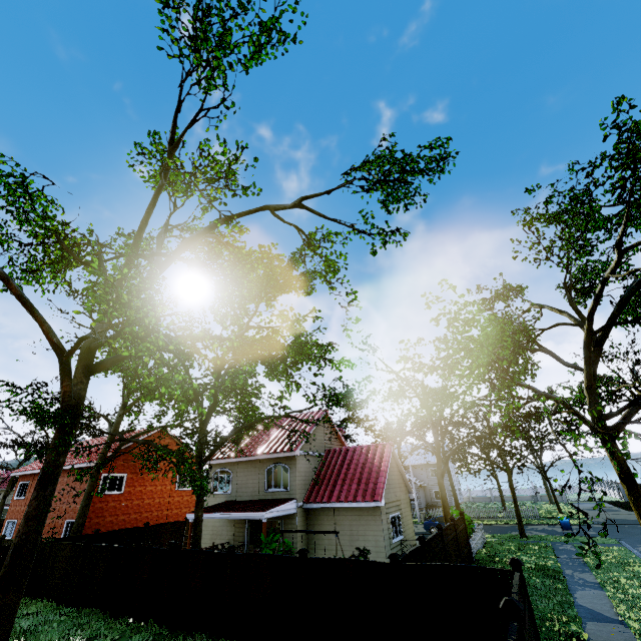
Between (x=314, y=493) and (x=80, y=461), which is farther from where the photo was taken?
(x=80, y=461)

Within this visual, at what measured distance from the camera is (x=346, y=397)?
1598cm

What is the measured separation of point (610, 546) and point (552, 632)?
55.2 feet

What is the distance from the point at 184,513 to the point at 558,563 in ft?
95.7

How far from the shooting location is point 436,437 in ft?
74.7

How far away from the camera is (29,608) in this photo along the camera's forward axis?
14.1 metres

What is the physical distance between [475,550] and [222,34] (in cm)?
2891

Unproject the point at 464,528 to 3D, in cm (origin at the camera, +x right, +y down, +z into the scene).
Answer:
(802, 1160, 1789)

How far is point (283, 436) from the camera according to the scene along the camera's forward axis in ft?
76.3

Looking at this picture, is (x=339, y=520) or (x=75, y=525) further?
(x=75, y=525)

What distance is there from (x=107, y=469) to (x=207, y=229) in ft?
70.5

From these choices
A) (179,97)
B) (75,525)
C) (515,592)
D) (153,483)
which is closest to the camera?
(515,592)

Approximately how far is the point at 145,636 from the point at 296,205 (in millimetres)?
19367

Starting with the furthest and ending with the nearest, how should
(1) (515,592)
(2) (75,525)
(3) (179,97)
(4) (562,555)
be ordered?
(2) (75,525) > (4) (562,555) > (3) (179,97) > (1) (515,592)

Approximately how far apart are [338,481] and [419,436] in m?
7.36

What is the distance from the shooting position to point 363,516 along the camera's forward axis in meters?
18.7

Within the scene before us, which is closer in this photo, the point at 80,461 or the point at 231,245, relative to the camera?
the point at 231,245

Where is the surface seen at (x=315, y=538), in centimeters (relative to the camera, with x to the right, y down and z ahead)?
(-27, 1328, 1953)

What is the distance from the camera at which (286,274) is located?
11.6 metres

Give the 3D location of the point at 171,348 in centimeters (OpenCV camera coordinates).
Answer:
(-511, 95, 1102)

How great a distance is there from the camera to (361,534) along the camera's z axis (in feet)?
60.2

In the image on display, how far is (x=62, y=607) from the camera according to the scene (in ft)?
47.6

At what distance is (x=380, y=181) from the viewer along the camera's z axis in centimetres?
1781
